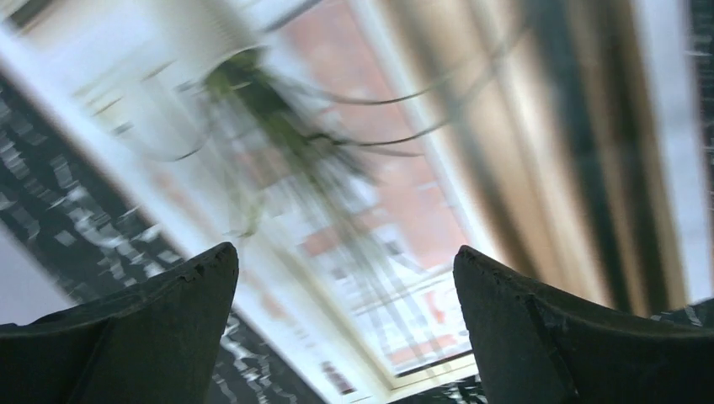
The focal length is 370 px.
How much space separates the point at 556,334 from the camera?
7.5 centimetres

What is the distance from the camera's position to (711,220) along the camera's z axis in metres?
0.23

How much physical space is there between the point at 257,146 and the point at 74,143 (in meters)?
0.11

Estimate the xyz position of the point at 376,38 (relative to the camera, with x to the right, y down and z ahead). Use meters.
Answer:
(0.013, -0.082, 0.176)

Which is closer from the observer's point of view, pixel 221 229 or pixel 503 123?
pixel 503 123

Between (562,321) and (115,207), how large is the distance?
248mm

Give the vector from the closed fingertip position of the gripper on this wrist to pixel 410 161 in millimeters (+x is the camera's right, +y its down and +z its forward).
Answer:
(36, -43, 58)

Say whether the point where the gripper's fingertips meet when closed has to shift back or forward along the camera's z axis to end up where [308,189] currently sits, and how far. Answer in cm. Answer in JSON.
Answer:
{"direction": "forward", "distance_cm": 6.8}

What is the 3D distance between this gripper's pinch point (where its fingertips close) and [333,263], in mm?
97

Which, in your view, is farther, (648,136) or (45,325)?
(648,136)

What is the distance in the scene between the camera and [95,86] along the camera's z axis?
0.19 meters

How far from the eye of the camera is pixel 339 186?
216 millimetres

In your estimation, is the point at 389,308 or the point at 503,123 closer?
the point at 503,123

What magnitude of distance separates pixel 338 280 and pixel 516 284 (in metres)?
0.17

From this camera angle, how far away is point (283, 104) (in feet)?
0.63

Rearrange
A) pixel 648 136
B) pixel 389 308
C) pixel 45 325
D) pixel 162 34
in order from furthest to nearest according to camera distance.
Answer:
pixel 389 308 > pixel 648 136 > pixel 162 34 > pixel 45 325

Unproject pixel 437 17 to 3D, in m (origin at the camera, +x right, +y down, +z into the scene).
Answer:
(0.041, -0.090, 0.172)

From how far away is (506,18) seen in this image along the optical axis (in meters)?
0.17

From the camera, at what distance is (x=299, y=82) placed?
0.613ft

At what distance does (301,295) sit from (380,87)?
0.15m

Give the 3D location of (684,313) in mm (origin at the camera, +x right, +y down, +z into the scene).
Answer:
(244, 79, 262)

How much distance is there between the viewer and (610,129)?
0.20m

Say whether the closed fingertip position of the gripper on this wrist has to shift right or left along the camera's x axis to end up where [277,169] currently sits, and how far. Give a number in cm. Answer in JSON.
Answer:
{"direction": "left", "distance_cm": 4.0}

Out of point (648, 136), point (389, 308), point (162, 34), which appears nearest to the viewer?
point (162, 34)

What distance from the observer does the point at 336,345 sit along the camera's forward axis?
283 mm

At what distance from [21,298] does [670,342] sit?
0.37m

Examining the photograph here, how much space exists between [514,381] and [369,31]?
15.7 cm
